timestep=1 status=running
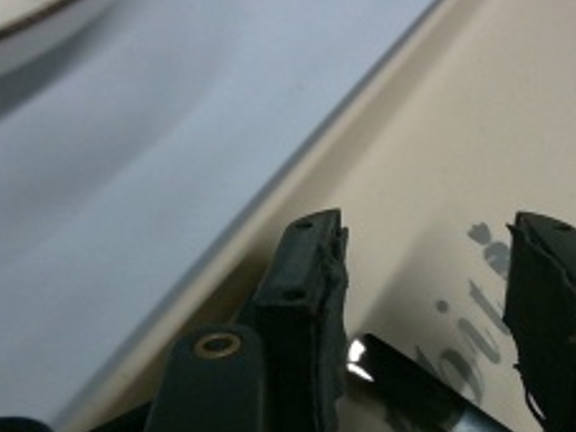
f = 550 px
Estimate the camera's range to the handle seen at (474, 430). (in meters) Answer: 0.098
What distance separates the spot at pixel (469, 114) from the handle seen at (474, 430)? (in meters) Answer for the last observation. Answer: 0.085
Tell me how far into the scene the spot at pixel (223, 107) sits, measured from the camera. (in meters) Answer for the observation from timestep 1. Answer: 0.135
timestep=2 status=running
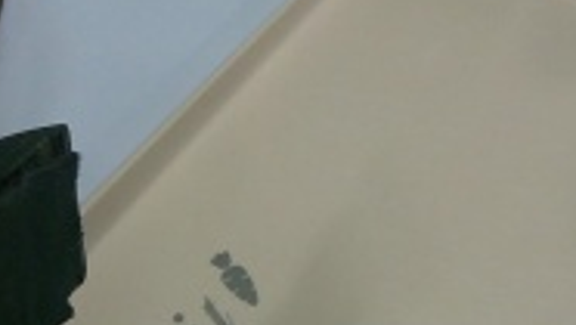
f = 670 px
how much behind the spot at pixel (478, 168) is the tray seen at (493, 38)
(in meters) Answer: 0.053
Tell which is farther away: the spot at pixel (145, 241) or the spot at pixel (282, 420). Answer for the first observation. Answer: spot at pixel (145, 241)
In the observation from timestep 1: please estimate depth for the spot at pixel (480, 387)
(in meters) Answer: 0.105
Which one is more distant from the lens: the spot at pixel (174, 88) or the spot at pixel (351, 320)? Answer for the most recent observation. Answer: spot at pixel (174, 88)
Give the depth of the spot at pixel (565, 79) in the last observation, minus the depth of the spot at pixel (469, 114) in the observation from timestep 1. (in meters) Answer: 0.161
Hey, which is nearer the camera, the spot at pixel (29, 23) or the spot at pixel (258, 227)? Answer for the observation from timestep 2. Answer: spot at pixel (258, 227)
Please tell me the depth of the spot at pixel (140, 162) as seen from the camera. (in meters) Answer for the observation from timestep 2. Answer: 0.219
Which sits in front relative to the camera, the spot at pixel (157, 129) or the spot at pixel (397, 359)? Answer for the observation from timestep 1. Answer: spot at pixel (397, 359)
